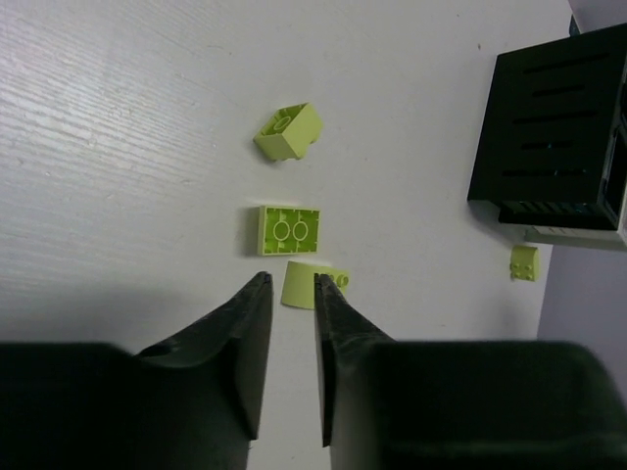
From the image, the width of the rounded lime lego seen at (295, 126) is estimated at 1.7 inches.
